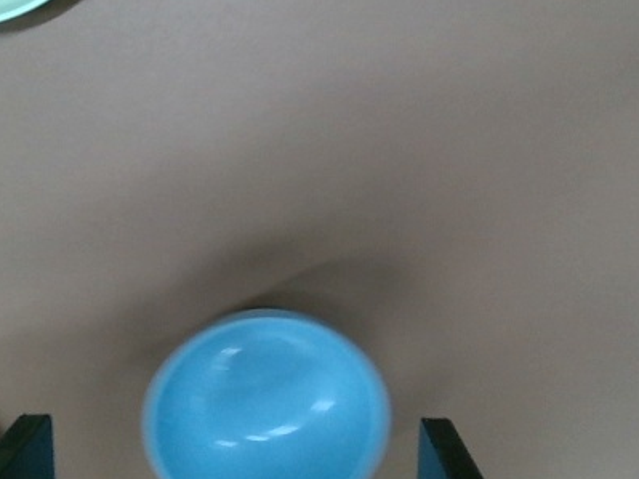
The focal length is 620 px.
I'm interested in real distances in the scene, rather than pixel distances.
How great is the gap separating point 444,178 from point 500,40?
8.7 cm

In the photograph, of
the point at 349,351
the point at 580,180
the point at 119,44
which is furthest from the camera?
the point at 580,180

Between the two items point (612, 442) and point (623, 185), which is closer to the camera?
point (623, 185)

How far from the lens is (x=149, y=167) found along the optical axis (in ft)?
1.170

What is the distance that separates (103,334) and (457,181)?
0.239 metres

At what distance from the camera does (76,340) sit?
1.255 ft

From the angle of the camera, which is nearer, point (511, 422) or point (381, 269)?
point (381, 269)

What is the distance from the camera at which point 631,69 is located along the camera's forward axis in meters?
0.378

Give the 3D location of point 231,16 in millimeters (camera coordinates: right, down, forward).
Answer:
(-49, -125, 338)

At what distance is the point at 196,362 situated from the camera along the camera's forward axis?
372mm

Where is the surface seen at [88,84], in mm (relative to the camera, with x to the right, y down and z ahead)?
(-130, -88, 338)

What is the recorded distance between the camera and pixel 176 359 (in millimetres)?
347

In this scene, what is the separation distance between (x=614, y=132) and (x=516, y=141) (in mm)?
62

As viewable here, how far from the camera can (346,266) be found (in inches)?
15.44

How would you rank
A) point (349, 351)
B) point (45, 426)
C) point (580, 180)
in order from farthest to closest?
1. point (580, 180)
2. point (349, 351)
3. point (45, 426)

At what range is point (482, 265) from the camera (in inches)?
15.91

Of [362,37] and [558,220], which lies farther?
[558,220]

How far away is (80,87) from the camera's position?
33.8 cm

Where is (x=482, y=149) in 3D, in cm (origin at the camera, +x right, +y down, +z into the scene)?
(9.9, -5.5, 38.1)

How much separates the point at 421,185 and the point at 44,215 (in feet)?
0.746

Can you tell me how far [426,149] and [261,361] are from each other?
165mm

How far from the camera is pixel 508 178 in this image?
389 mm
